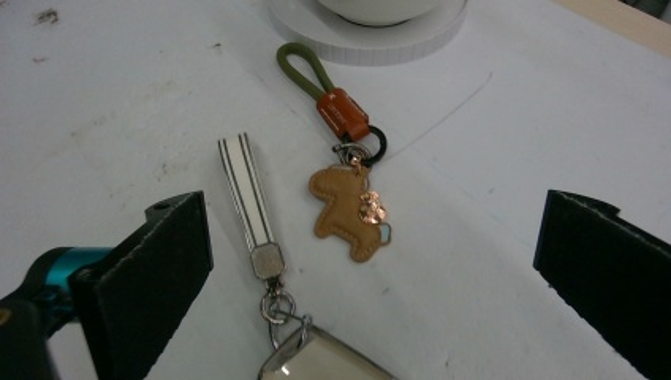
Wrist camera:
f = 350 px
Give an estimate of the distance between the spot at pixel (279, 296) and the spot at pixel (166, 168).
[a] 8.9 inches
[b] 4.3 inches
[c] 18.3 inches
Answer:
[b] 4.3 inches
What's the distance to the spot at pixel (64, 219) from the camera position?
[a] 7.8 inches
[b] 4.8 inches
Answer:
[a] 7.8 inches
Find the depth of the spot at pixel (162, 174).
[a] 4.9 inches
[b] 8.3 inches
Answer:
[b] 8.3 inches
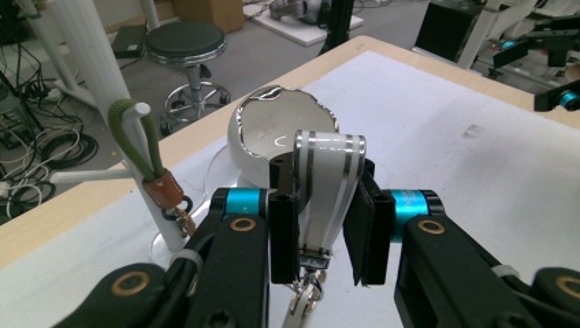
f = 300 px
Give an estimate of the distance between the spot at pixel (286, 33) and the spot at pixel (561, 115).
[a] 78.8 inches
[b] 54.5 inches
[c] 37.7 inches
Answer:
[a] 78.8 inches
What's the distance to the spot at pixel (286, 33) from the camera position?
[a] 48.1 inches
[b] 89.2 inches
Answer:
[b] 89.2 inches
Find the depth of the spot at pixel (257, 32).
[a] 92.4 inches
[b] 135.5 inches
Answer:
[a] 92.4 inches
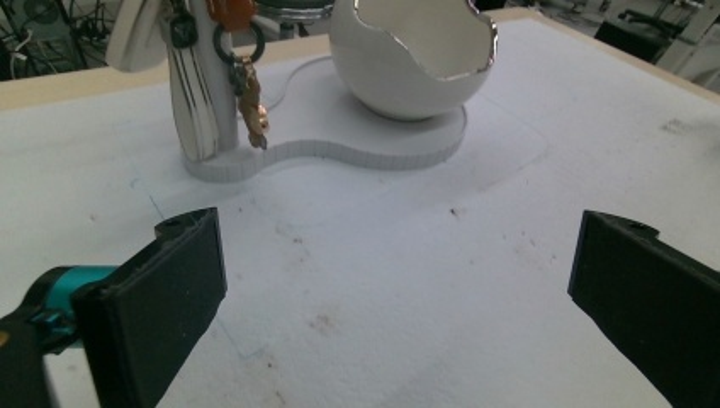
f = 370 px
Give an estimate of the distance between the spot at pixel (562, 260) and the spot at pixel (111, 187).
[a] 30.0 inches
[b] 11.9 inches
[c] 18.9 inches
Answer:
[b] 11.9 inches
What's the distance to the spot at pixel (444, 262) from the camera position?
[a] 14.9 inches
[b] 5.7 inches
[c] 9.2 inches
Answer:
[c] 9.2 inches
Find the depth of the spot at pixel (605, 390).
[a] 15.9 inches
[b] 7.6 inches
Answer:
[b] 7.6 inches
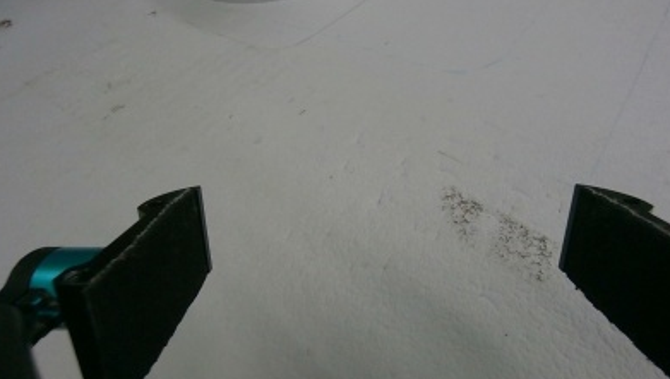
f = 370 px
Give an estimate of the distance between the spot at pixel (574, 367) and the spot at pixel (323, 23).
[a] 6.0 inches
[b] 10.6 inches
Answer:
[b] 10.6 inches
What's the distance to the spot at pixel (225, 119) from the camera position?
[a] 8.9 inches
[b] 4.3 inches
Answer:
[a] 8.9 inches
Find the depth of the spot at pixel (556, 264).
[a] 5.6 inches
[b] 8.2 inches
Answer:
[a] 5.6 inches
